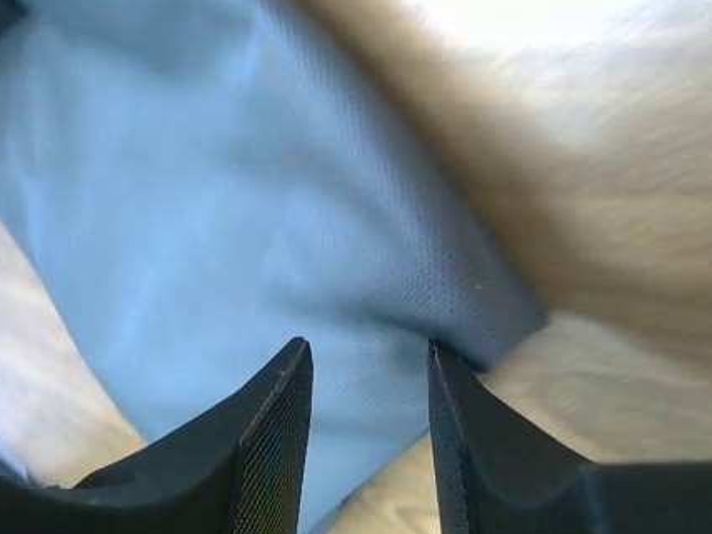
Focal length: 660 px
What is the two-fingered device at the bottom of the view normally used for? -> It is normally used for gripping and picking up objects.
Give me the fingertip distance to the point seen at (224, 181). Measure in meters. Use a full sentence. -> Distance from the claw tips to the point seen at (224, 181) is estimated at 0.077 m.
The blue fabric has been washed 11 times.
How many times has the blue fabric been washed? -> The blue fabric has been washed 11 times.
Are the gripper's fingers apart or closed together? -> The gripper's fingers are apart, with a gap between them.
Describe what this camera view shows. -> A piece of blue fabric lies on a light brown, wood-like surface. Two dark, ridged gripper fingers reach in from the bottom edge. The picture is somewhat blurry, with bright light on the surface at the top right.
